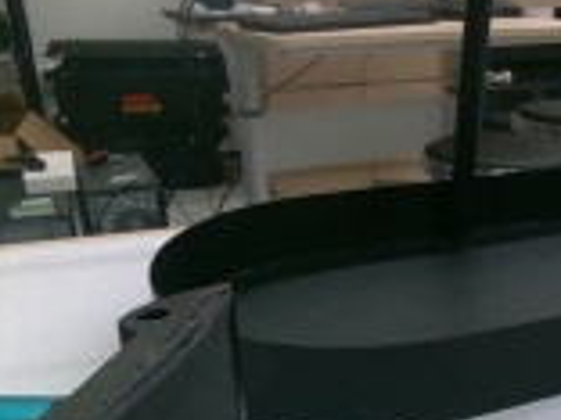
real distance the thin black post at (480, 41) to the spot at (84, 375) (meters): 0.213
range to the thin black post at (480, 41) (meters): 0.347
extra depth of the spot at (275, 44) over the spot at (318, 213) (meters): 1.077
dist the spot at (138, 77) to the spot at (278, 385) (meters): 2.595
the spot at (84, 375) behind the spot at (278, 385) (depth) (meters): 0.059
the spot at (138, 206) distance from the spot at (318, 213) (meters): 1.383
